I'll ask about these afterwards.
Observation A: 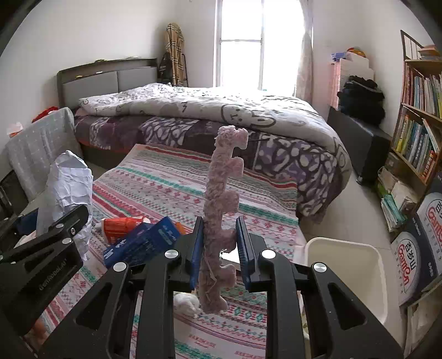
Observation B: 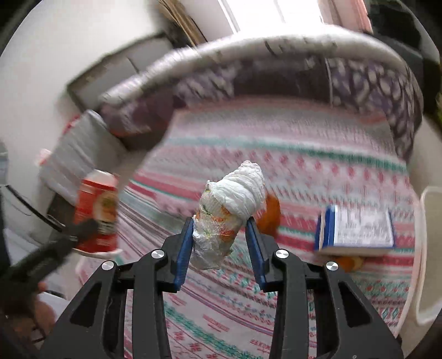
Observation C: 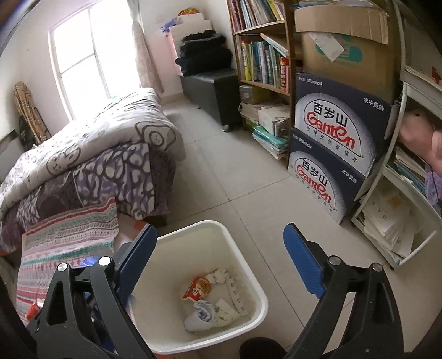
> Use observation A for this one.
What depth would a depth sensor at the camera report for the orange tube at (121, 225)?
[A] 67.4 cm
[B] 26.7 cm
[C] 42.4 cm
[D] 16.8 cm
[B]
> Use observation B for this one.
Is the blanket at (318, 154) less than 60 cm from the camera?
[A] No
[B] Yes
[B]
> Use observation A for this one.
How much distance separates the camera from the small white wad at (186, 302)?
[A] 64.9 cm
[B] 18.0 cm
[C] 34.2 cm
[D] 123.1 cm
[B]
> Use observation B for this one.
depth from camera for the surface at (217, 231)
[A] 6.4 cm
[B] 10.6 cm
[B]
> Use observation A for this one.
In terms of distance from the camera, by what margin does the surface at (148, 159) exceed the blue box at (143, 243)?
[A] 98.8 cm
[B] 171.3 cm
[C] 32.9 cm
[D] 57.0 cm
[C]
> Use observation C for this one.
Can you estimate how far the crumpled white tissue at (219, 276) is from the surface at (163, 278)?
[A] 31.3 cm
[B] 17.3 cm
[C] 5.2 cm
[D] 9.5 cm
[B]
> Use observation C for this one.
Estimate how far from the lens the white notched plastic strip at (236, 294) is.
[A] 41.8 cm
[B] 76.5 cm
[A]
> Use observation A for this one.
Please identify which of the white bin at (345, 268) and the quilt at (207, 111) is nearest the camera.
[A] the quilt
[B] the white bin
[B]
